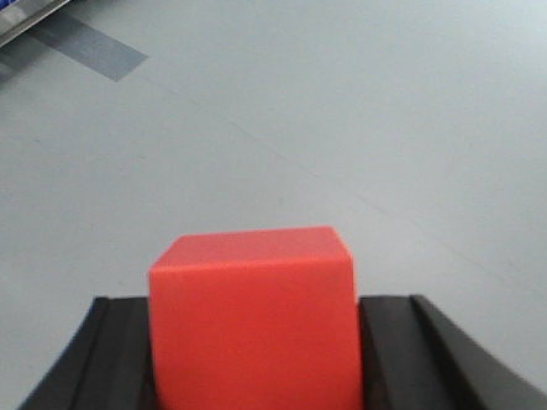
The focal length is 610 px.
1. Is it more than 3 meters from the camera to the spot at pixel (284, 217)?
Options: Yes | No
No
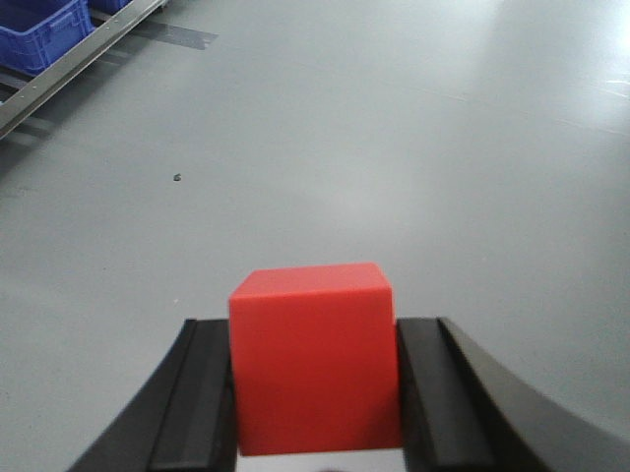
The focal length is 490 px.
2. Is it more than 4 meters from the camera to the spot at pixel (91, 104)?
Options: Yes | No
No
